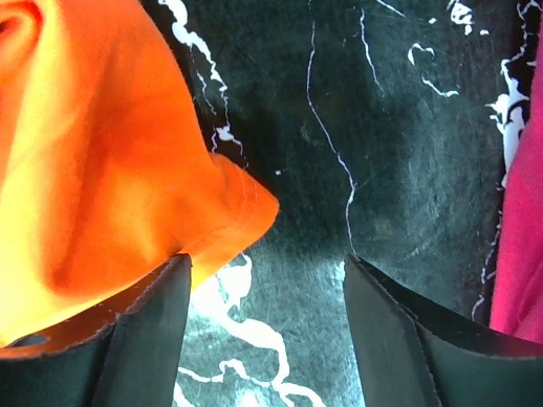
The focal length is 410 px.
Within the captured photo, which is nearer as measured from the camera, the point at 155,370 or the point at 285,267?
the point at 155,370

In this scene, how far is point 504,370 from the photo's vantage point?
47mm

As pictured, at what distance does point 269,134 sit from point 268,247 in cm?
4.5

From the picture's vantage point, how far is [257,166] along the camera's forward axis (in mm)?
154

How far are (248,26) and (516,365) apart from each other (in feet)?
0.417

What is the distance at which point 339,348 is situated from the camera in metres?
0.176

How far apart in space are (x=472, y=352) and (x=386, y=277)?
0.055 metres

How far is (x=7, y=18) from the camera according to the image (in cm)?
11.5

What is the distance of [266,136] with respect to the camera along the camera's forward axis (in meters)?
0.150

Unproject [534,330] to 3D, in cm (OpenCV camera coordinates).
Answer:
(8.7, 4.2, 13.5)

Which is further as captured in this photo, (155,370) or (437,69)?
(437,69)

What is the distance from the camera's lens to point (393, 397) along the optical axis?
8.9cm

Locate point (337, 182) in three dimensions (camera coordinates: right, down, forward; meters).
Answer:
(0.024, -0.008, 0.154)

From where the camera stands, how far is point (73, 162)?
12.3 cm

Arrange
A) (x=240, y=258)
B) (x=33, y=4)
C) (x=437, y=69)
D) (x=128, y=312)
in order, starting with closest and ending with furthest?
(x=128, y=312), (x=33, y=4), (x=437, y=69), (x=240, y=258)

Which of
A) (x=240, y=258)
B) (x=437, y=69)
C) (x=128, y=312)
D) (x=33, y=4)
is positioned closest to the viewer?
(x=128, y=312)

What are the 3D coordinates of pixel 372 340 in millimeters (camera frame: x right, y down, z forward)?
(27, 36, 107)

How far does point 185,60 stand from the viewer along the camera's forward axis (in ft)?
0.470

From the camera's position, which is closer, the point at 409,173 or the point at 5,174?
the point at 5,174

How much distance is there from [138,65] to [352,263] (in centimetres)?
9.1

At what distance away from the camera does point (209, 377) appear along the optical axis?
185 mm

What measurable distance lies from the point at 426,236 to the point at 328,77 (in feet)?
0.233
